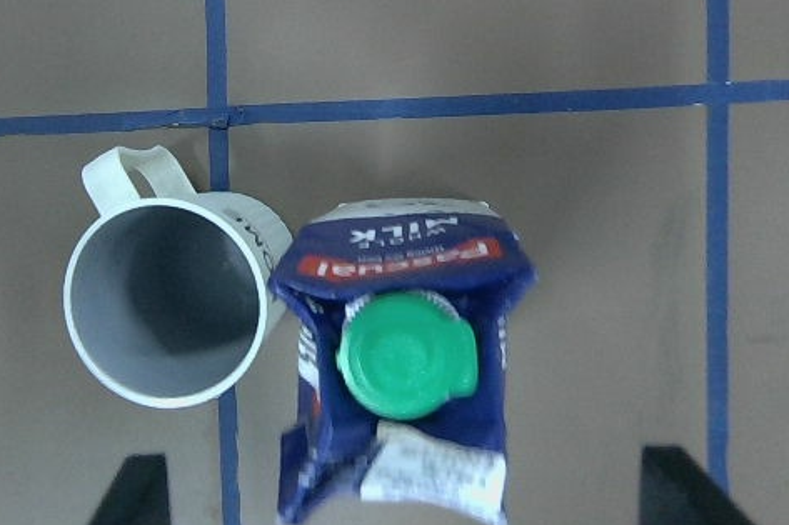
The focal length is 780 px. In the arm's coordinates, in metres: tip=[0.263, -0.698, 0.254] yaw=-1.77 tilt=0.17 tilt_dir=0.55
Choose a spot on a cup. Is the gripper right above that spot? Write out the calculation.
Cup: at (169, 307)
Going straight down, the gripper lands at: (407, 406)
Error right in the image ≈ -0.123 m
Error up in the image ≈ 0.003 m
Image right, in the arm's axes = (cos(yaw), sin(yaw)) = (cos(-1.77), sin(-1.77)) = (-0.198, -0.980)
Image up, in the arm's axes = (-sin(yaw), cos(yaw)) = (0.980, -0.198)
Move = error right × image right + error up × image up = -0.123 × (-0.198, -0.980) + 0.003 × (0.980, -0.198) = (0.027, 0.120) m
New position = tip + move = (0.263, -0.698) + (0.027, 0.120) = (0.290, -0.578) m
Length of the move = √(0.027² + 0.120²) = 0.123 m
Lined up (within 0.02 m)? 0.123 ≥ 0.02, so no
